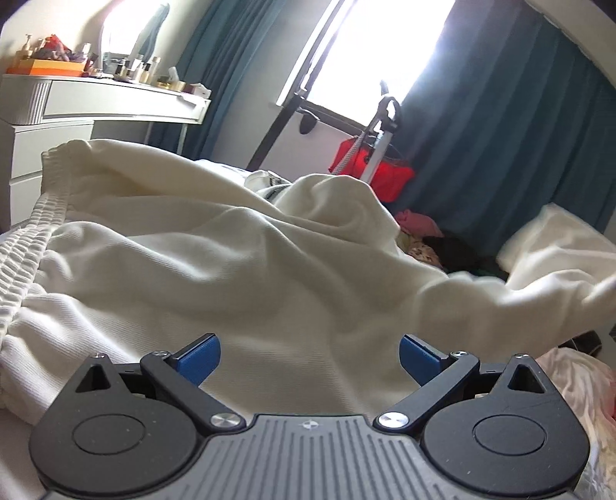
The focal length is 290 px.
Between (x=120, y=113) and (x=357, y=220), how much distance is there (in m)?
1.126

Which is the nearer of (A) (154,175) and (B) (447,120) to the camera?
(A) (154,175)

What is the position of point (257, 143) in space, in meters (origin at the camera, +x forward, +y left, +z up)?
(1.667, 0.340, 0.778)

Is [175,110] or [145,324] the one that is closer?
[145,324]

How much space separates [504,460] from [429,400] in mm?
30

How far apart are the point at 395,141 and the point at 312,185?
1.372m

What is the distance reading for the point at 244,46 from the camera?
4.346ft

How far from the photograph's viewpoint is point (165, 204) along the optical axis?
24.2 cm

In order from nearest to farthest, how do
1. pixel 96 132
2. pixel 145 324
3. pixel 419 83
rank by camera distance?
pixel 145 324 < pixel 96 132 < pixel 419 83

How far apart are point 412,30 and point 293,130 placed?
104.4 centimetres

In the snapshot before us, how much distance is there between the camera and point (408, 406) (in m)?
0.067

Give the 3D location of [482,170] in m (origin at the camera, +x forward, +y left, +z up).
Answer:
(1.399, -1.010, 0.571)

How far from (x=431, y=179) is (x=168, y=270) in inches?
63.52

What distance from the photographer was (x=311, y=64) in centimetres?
149.7

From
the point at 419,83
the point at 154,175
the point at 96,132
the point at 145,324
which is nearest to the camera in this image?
the point at 145,324

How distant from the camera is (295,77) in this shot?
1.534m

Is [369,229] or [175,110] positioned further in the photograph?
[175,110]

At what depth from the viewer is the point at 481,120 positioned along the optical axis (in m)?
1.280

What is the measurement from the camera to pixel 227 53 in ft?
4.412

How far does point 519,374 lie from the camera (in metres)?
0.074

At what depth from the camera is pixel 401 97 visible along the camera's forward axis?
136.5 centimetres

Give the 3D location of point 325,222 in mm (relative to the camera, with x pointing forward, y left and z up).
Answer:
(283, -14, 44)

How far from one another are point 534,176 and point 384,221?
174.1cm
